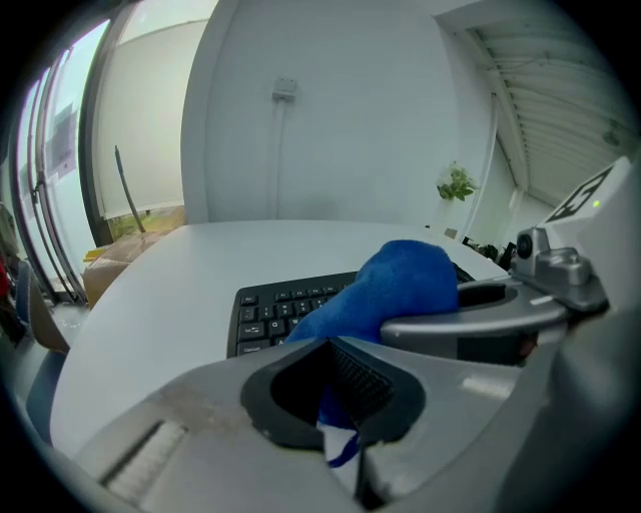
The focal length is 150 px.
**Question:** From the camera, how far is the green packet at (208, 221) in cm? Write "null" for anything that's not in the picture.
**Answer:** null

